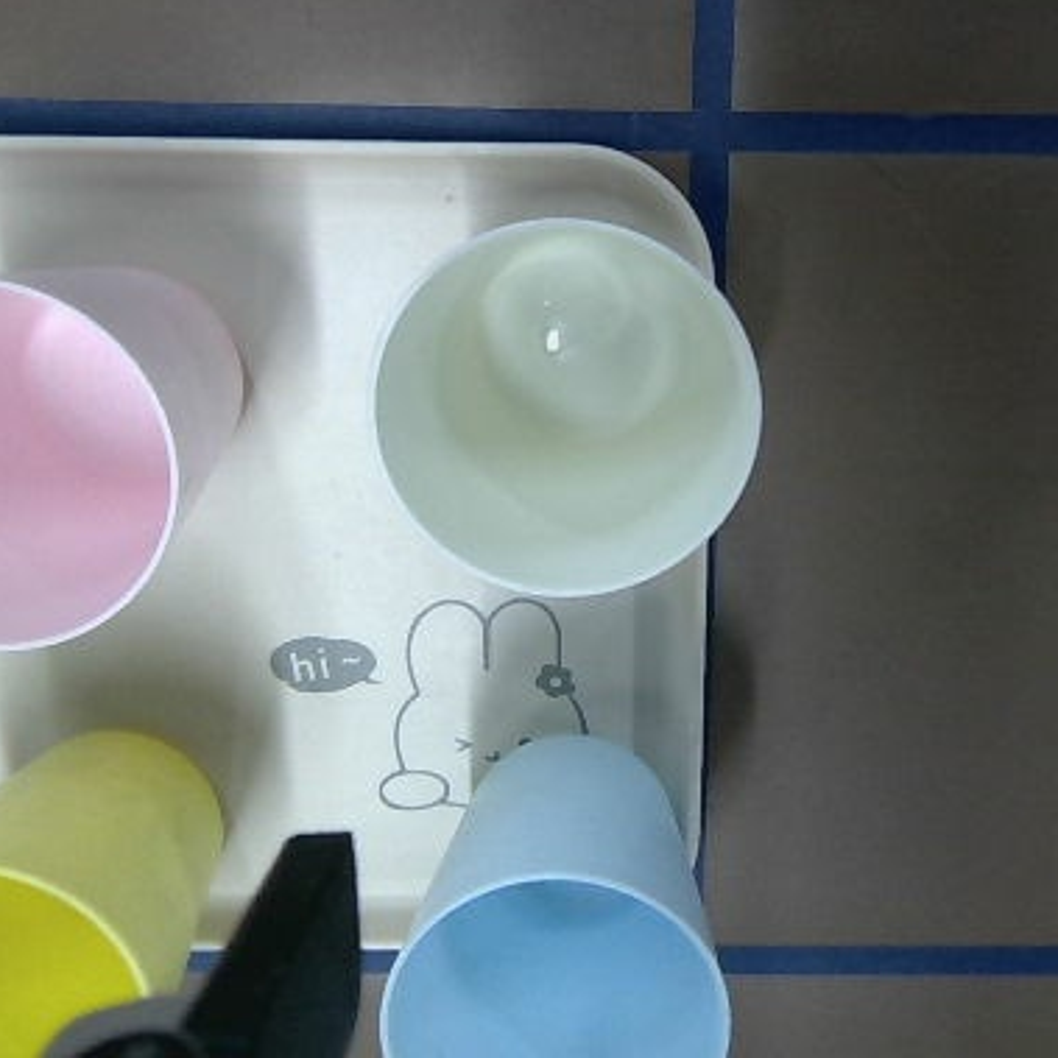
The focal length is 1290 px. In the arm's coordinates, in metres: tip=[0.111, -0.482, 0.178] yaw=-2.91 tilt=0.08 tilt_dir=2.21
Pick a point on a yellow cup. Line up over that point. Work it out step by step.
Yellow cup: pixel (46, 953)
Spot straight below the gripper: (691, 477)
Offset right in the picture ≈ -0.169 m
Offset up in the picture ≈ -0.113 m
Picture right, in the arm's axes = (cos(yaw), sin(yaw)) = (cos(-2.91), sin(-2.91)) = (-0.973, -0.230)
Picture up, in the arm's axes = (-sin(yaw), cos(yaw)) = (0.230, -0.973)
Move = offset right * picture right + offset up * picture up = -0.169 * (-0.973, -0.230) + (-0.113) * (0.230, -0.973) = (0.138, 0.149) m
Goal = tip + move = (0.111, -0.482) + (0.138, 0.149) = (0.249, -0.333) m
Distance to move = sqrt(0.138^2 + 0.149^2) = 0.203 m
Lined up before moving (within 0.02 m)? 0.203 >= 0.02, so no
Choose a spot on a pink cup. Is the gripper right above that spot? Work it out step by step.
Pink cup: pixel (1, 445)
Spot straight below the gripper: (691, 477)
Offset right in the picture ≈ -0.166 m
Offset up in the picture ≈ 0.021 m
Picture right, in the arm's axes = (cos(yaw), sin(yaw)) = (cos(-2.91), sin(-2.91)) = (-0.973, -0.230)
Picture up, in the arm's axes = (-sin(yaw), cos(yaw)) = (0.230, -0.973)
Move = offset right * picture right + offset up * picture up = -0.166 * (-0.973, -0.230) + 0.021 * (0.230, -0.973) = (0.166, 0.018) m
Goal = tip + move = (0.111, -0.482) + (0.166, 0.018) = (0.277, -0.464) m
Distance to move = sqrt(0.166^2 + 0.018^2) = 0.167 m
Lined up (within 0.02 m)? 0.167 >= 0.02, so no
